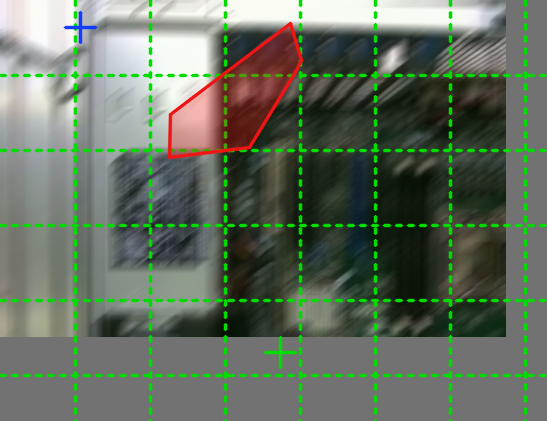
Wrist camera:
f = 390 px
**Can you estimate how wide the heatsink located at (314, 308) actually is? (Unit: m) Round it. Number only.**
0.04

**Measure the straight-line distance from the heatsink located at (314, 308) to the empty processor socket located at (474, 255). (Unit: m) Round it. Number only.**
0.16

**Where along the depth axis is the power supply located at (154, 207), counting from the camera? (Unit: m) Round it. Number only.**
0.22

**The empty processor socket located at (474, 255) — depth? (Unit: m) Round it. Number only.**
0.37

